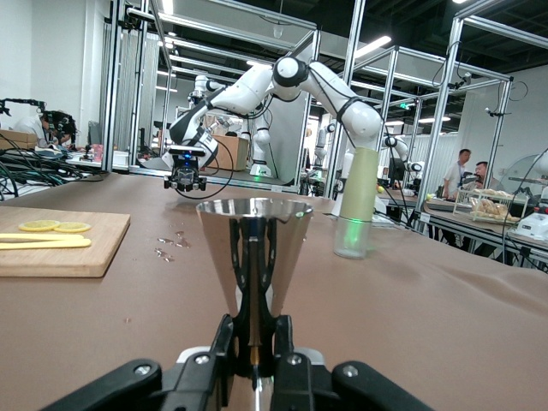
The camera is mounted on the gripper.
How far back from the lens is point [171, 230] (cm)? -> 72.7cm
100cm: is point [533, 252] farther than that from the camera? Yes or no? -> Yes
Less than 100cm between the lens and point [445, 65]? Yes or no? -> No
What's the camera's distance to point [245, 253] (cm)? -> 12.0cm
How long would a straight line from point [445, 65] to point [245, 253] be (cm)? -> 219.2cm
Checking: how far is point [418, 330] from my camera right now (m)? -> 0.411m
